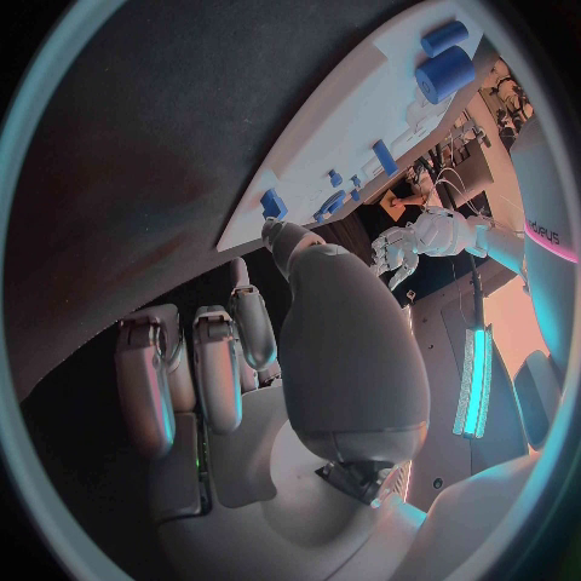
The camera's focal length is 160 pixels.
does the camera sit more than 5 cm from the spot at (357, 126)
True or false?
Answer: True.
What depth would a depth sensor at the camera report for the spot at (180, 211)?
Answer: 10.5 cm from the camera.
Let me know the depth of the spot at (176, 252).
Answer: 14.5 cm, roughly.
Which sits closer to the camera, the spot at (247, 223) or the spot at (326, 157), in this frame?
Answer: the spot at (326, 157)
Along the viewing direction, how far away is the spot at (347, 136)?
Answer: The camera is 11.0 cm from the spot at (347, 136).
